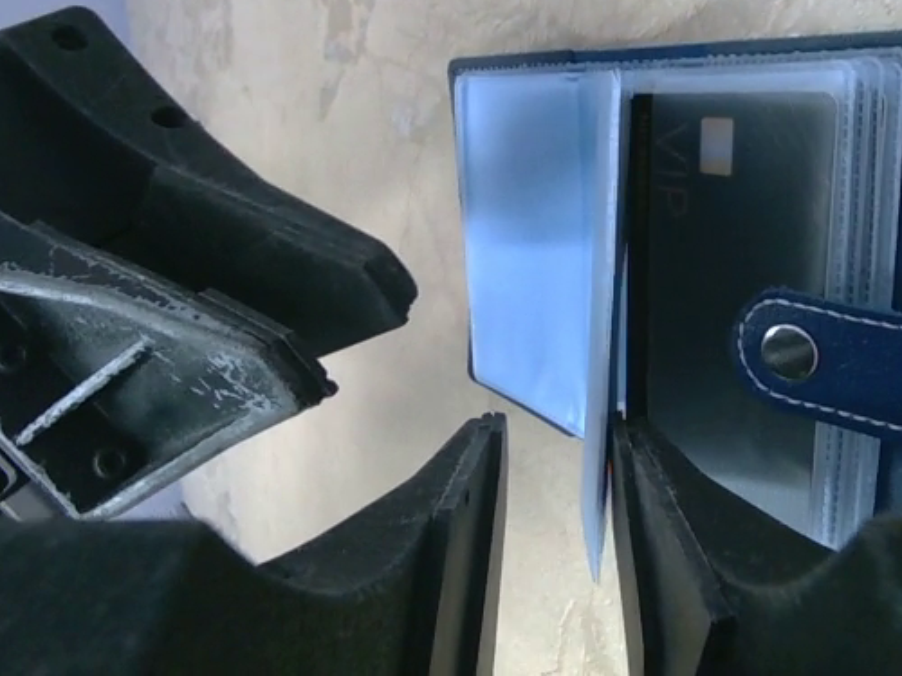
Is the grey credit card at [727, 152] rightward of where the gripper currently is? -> yes
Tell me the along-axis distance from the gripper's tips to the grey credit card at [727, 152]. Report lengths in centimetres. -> 4.3
